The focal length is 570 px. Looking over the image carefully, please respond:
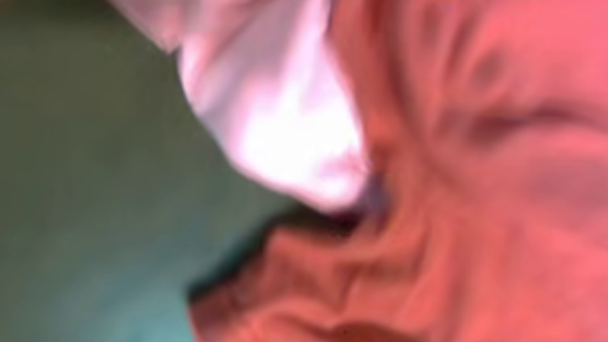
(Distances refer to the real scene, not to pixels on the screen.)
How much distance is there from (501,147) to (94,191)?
6.42 inches

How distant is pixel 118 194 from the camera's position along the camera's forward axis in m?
0.226

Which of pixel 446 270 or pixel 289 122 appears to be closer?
pixel 289 122

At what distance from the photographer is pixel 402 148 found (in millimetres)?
232

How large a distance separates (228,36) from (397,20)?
62 millimetres

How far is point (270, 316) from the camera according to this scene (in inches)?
9.42

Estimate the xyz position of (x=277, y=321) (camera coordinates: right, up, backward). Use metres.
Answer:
(-0.011, -0.063, -0.240)

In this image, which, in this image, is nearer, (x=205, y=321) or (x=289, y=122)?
(x=289, y=122)

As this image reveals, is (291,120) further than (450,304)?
No

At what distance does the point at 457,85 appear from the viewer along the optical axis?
0.235m

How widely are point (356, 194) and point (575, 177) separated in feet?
0.290

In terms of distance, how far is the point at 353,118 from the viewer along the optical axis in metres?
0.219

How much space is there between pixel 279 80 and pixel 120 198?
8.1cm

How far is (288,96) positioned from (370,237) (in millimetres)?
69

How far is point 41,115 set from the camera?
219mm

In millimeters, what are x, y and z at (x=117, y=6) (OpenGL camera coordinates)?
(-74, 65, -221)

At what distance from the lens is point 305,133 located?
0.214 metres

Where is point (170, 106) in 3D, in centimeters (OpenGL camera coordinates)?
(-5.4, 2.6, -22.7)

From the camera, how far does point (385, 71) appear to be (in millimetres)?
222

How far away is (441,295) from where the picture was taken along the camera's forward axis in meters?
0.248

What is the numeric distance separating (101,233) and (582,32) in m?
0.205
